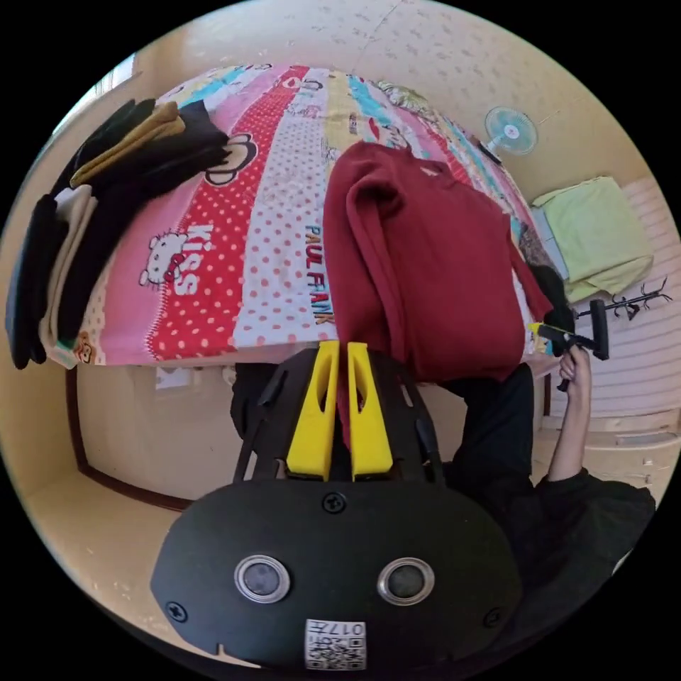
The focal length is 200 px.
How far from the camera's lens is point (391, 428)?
0.07 metres

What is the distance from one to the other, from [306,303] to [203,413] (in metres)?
1.19

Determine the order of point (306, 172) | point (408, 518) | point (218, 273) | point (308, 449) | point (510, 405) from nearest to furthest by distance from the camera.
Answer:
point (408, 518) < point (308, 449) < point (218, 273) < point (306, 172) < point (510, 405)

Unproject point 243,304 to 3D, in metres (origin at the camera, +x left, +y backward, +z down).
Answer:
(0.132, -0.245, -0.057)

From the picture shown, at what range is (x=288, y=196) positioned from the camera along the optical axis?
284 mm

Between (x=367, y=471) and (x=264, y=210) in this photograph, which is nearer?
(x=367, y=471)

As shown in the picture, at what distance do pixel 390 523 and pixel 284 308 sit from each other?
0.26m

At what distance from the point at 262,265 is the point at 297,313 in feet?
0.28

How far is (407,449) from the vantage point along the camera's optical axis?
6.6cm

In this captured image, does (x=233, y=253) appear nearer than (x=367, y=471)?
No

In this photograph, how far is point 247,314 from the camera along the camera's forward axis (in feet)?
0.81

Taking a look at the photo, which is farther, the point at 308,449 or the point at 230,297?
the point at 230,297

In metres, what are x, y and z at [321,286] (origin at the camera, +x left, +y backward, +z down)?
(0.030, -0.280, -0.088)

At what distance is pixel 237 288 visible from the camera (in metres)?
0.24

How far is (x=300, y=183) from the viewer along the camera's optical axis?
0.969ft

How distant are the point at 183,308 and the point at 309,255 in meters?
0.20

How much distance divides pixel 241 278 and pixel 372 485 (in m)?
0.28

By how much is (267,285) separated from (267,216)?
12.5 centimetres

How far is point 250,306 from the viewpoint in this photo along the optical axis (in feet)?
0.81

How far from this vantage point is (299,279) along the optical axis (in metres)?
0.27

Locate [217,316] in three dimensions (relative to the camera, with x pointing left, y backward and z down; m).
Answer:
(0.167, -0.236, -0.041)

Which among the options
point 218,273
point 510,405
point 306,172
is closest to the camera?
point 218,273

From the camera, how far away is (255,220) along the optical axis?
25.9cm
